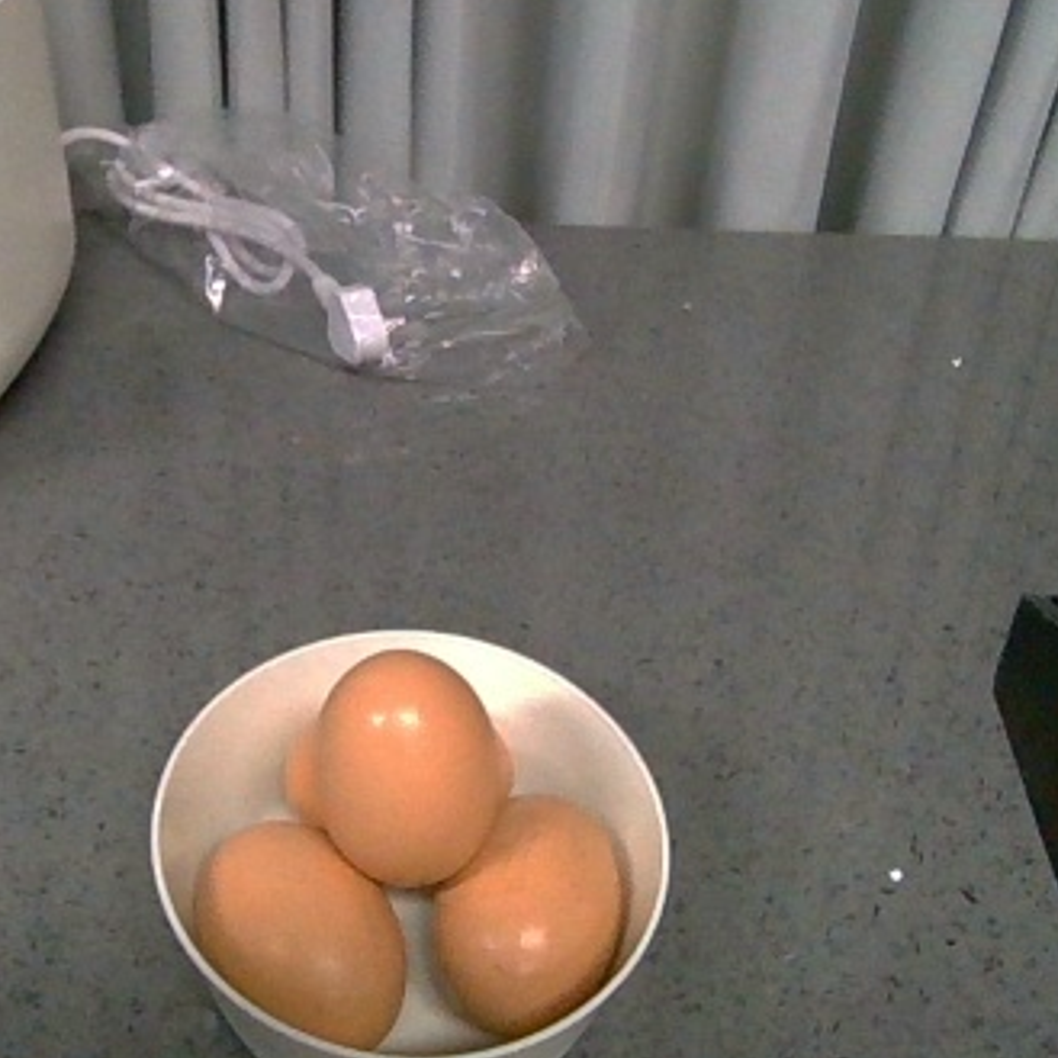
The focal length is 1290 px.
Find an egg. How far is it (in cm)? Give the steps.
Pixel: (410, 760)
Edges: (326, 698), (484, 840)
Apparent span = sqrt((484 - 326)^2 + (840 - 698)^2) = 212 px
True span ≈ 4.6 cm
Depth = focal length * true span / apparent span = 1290 * 4.6 / 212 = 28.0 cm
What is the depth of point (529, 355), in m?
0.544
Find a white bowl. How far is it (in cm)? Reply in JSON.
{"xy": [564, 705], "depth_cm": 32.7}
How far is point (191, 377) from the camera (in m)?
0.540
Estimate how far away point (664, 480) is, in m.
0.484
